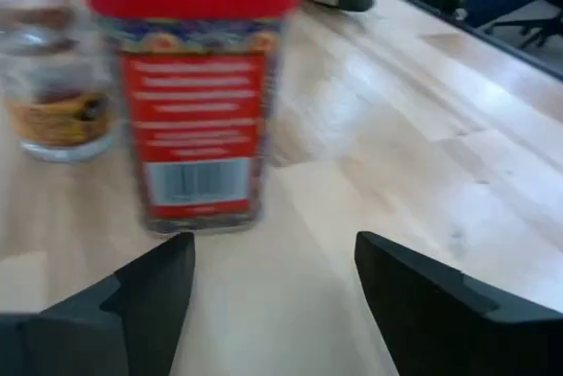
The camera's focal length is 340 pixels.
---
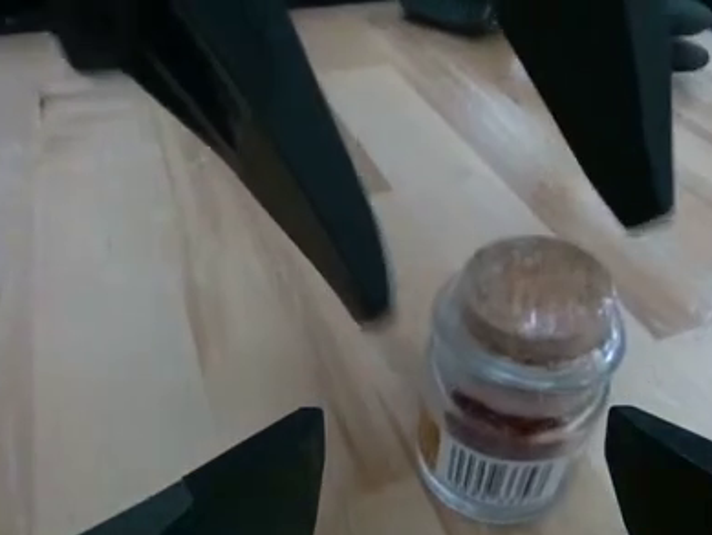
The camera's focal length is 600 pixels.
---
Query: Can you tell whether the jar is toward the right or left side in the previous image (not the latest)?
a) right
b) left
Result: b) left
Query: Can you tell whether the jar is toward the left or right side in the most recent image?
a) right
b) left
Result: a) right
